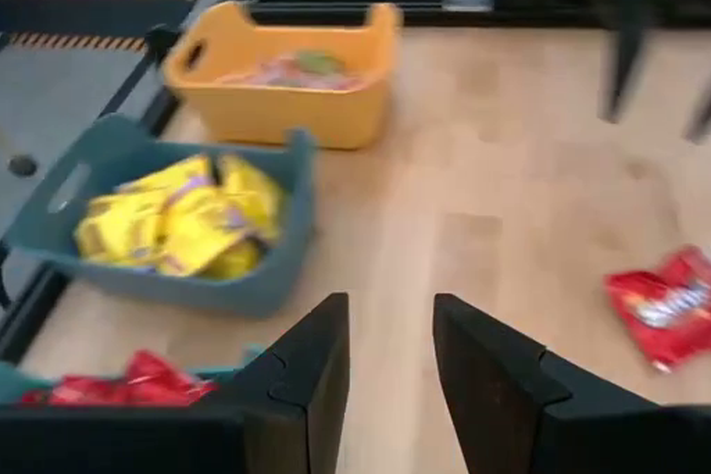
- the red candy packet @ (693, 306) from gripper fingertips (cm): 28.7
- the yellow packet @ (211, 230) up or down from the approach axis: down
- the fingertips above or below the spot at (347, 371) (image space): above
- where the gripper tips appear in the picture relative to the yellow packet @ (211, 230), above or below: below
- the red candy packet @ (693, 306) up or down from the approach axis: down
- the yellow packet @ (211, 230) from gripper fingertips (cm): 26.4
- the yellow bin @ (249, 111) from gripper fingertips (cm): 34.3
